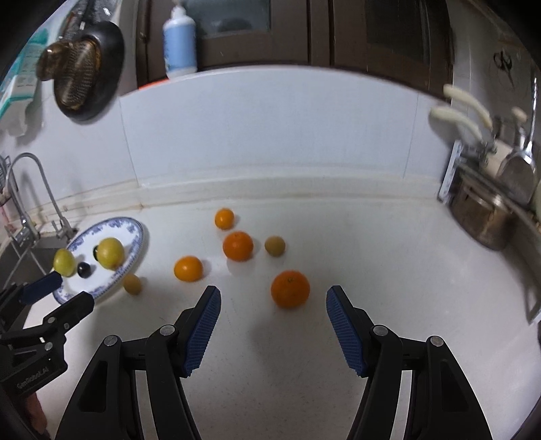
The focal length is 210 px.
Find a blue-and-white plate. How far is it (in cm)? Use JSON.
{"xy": [126, 229], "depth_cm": 31.8}
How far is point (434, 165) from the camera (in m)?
0.374
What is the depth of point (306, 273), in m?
0.257
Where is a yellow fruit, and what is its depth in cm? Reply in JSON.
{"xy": [110, 253], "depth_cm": 22.9}
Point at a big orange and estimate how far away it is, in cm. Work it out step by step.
Location: (290, 287)
Edges: (270, 289), (309, 289)
Size in the image = 309 − 270 = 39 px
True size ≈ 4.1 cm
Distance from the camera = focal length × true size ÷ size in the image = 210 × 4.1 ÷ 39 = 22.1 cm
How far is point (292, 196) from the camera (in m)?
0.403
